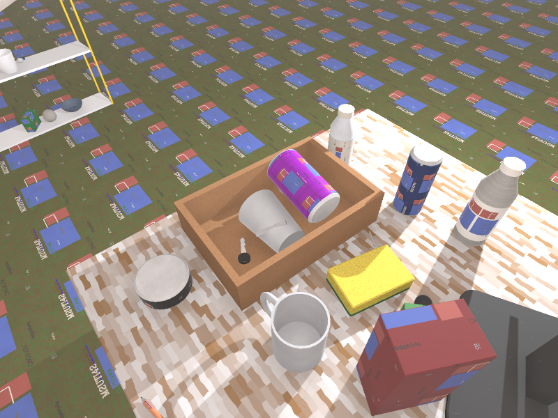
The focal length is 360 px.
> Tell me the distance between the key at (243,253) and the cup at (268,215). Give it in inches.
3.3 in
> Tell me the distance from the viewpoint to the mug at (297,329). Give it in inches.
20.7 in
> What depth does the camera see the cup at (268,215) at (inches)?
22.9 in
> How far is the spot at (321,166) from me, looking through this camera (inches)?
28.0 in
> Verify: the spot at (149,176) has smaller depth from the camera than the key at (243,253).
no
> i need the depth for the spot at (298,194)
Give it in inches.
22.3 in
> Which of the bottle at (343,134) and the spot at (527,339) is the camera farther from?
the bottle at (343,134)
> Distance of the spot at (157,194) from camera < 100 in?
yes
